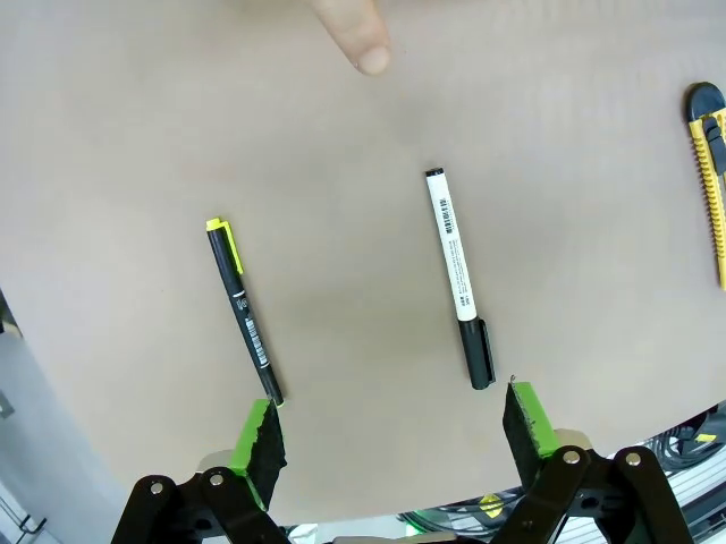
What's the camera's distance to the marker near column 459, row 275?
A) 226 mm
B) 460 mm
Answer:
A)
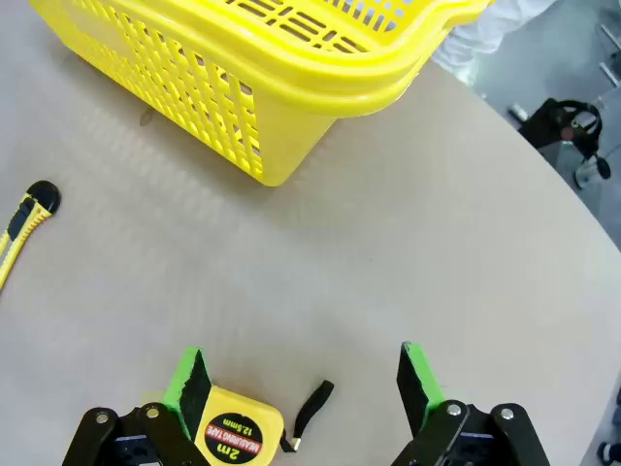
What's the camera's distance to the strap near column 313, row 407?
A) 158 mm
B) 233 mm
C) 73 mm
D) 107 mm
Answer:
B)
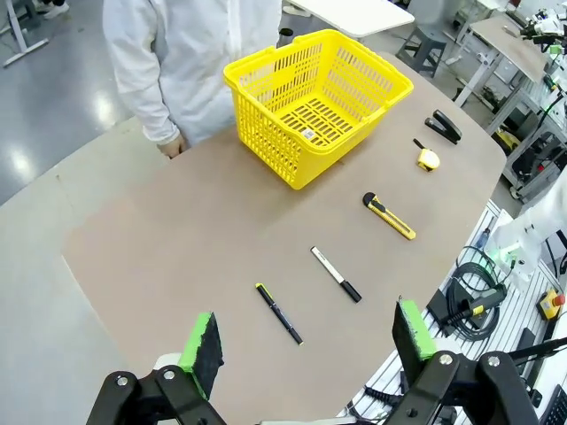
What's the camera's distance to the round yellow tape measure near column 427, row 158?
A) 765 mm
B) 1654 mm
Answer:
A)
